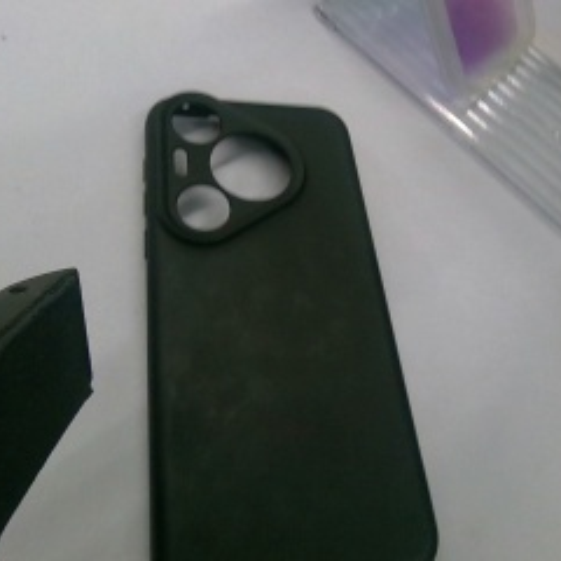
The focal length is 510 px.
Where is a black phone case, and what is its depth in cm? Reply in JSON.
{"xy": [291, 480], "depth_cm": 13.5}
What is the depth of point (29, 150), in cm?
17.3
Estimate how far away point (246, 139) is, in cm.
18.9
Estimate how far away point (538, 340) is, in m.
0.183
